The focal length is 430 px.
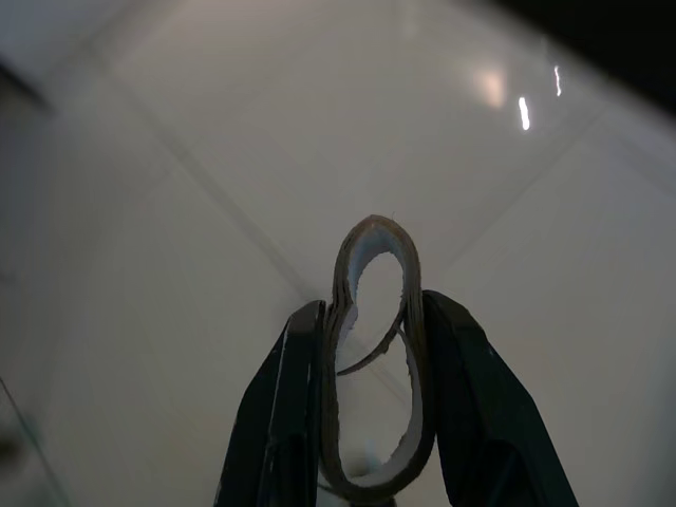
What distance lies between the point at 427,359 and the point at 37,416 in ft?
3.317

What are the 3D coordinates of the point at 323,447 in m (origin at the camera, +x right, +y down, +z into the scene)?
(-0.003, 0.039, 0.085)

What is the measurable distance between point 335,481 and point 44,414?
988mm

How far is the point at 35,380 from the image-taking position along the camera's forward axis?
85.1 cm

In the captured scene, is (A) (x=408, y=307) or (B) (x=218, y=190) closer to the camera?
(A) (x=408, y=307)

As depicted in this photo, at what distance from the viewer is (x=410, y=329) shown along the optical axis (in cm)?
9.8

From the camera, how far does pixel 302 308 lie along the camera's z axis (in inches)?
3.76

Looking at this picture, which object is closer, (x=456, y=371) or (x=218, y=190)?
(x=456, y=371)

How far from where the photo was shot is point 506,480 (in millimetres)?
66

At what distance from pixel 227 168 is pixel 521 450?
2.969ft

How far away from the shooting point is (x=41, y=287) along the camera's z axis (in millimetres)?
893

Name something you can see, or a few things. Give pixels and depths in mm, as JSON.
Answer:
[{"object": "squashed paper cup", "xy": [371, 225], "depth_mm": 111}]

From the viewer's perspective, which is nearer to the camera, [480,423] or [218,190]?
[480,423]

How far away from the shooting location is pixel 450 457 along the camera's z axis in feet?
0.260

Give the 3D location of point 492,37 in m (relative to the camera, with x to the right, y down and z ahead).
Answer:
(0.328, -0.455, 0.905)

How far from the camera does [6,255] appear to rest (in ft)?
3.042

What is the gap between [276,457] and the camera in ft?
0.219

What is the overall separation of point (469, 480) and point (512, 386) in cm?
1.8
